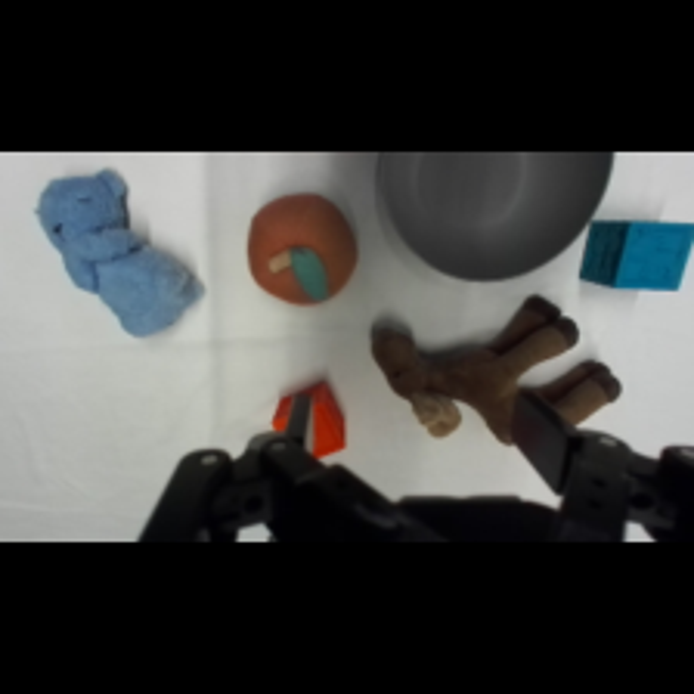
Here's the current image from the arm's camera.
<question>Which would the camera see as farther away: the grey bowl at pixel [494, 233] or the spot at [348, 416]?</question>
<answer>The spot at [348, 416], it's more distant.</answer>
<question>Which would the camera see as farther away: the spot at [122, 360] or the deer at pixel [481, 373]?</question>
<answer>The spot at [122, 360], it's more distant.</answer>
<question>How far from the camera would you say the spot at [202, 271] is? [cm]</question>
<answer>38.2 cm.</answer>
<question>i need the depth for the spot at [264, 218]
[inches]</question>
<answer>The camera is 12.3 in from the spot at [264, 218].</answer>
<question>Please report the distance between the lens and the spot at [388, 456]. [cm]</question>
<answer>Roughly 44.4 cm from the viewpoint.</answer>
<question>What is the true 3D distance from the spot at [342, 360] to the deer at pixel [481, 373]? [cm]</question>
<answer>About 14.4 cm.</answer>
